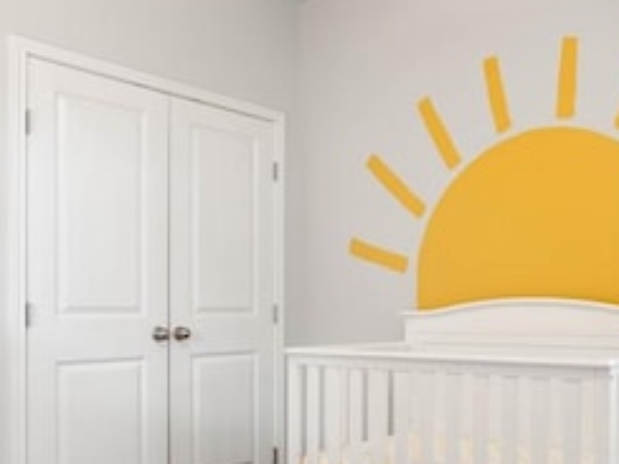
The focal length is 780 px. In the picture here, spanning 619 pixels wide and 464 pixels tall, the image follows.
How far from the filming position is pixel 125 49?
138 inches

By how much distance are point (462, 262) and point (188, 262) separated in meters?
1.20

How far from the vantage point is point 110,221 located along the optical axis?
3.40m

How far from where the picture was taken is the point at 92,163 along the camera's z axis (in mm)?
3371

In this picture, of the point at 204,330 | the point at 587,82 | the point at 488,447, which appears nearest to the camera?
the point at 488,447

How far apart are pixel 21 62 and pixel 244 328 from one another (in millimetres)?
1398

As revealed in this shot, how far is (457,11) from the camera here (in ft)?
11.3

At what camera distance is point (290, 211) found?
401 centimetres

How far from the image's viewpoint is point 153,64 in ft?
11.7

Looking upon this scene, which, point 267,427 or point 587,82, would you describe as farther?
point 267,427

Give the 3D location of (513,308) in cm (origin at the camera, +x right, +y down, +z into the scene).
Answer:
(81, 30, 302)

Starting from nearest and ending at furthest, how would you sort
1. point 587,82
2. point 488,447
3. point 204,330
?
point 488,447 < point 587,82 < point 204,330

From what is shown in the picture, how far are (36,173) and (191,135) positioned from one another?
27.6 inches

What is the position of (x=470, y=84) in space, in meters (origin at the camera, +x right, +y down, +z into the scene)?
(0.70, -0.63, 3.35)

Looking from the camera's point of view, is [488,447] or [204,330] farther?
[204,330]

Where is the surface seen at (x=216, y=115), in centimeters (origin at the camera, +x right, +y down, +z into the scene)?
(-38, -52, 378)

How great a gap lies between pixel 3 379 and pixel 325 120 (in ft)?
6.00

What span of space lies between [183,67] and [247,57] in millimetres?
367

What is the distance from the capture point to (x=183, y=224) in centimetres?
361

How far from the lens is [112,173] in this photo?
3428mm

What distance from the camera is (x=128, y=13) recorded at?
352 cm

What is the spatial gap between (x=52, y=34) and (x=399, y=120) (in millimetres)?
1398

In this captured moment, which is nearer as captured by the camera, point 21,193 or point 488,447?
point 488,447
